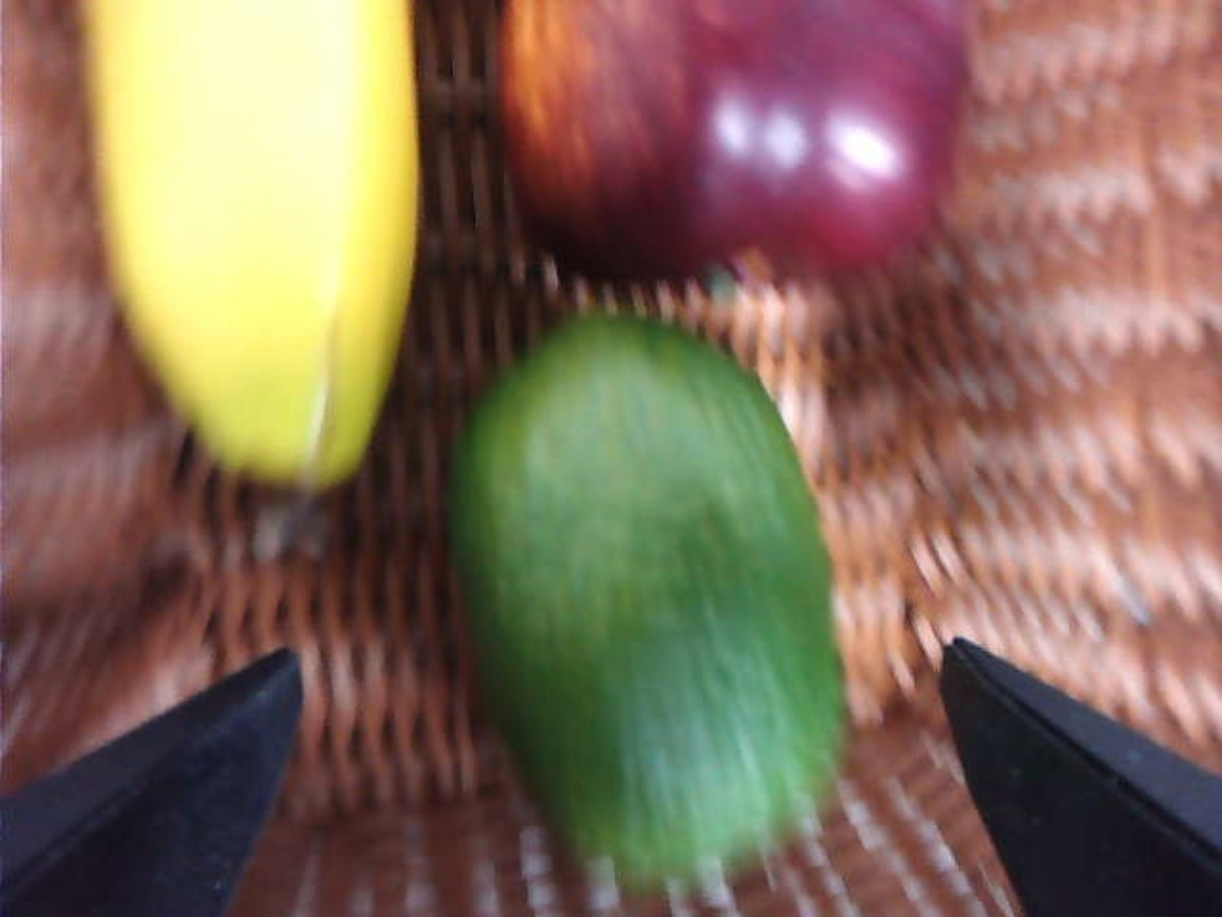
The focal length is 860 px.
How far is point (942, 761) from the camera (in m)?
0.169
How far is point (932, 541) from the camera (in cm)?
16.5
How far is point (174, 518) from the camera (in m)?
0.144
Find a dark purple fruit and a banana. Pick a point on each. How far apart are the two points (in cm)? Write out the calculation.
Dark purple fruit: pixel (764, 123), depth ≈ 10.1 cm
Banana: pixel (260, 213), depth ≈ 10.4 cm
Difference across the image ≈ 6.1 cm
Depth difference = 10.4 − 10.1 = 0.3 cm
Distance = √(difference across the image² + depth difference²) = √(6.1² + 0.3²) = 6.1 cm
